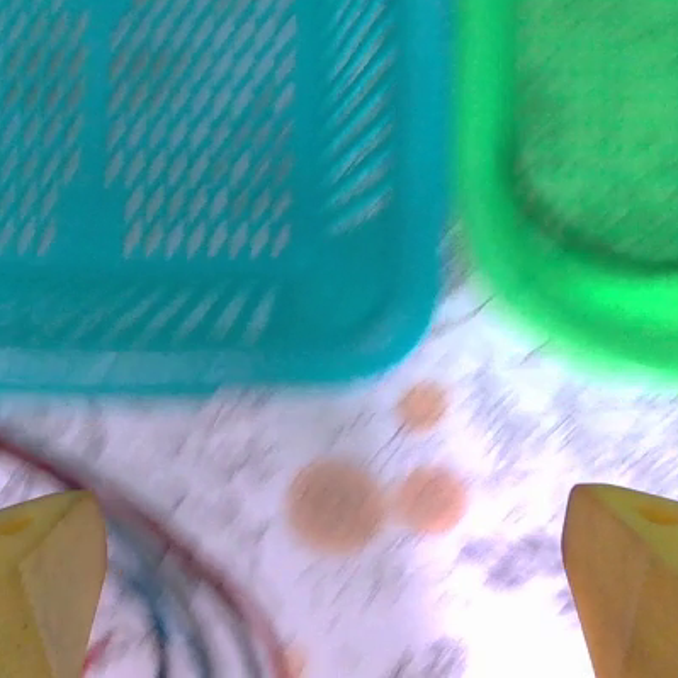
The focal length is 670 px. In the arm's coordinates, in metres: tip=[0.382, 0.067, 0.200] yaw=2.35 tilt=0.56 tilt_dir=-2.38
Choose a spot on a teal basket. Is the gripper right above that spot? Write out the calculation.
Teal basket: pixel (113, 133)
Where the gripper would land: (326, 409)
Error right in the picture ≈ -0.090 m
Error up in the picture ≈ 0.118 m
Picture right, in the arm's axes = (cos(yaw), sin(yaw)) = (cos(2.35), sin(2.35)) = (-0.703, 0.711)
Picture up, in the arm's axes = (-sin(yaw), cos(yaw)) = (-0.711, -0.703)
Move = error right · picture right + error up · picture up = -0.090 · (-0.703, 0.711) + 0.118 · (-0.711, -0.703) = (-0.021, -0.147) m
Target = tip + move = (0.382, 0.067) + (-0.021, -0.147) = (0.361, -0.080) m
Length of the move = √((-0.021)² + (-0.147)²) = 0.148 m
Lined up (within 0.02 m)? 0.148 ≥ 0.02, so no
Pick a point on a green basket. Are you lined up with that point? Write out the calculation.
Green basket: pixel (660, 82)
Where the gripper would land: (326, 409)
Error right in the picture ≈ 0.148 m
Error up in the picture ≈ 0.137 m
Picture right, in the arm's axes = (cos(yaw), sin(yaw)) = (cos(2.35), sin(2.35)) = (-0.703, 0.711)
Picture up, in the arm's axes = (-sin(yaw), cos(yaw)) = (-0.711, -0.703)
Move = error right · picture right + error up · picture up = 0.148 · (-0.703, 0.711) + 0.137 · (-0.711, -0.703) = (-0.201, 0.009) m
Target = tip + move = (0.382, 0.067) + (-0.201, 0.009) = (0.181, 0.076) m
Length of the move = √((-0.201)² + 0.009²) = 0.201 m
Lined up (within 0.02 m)? 0.201 ≥ 0.02, so no
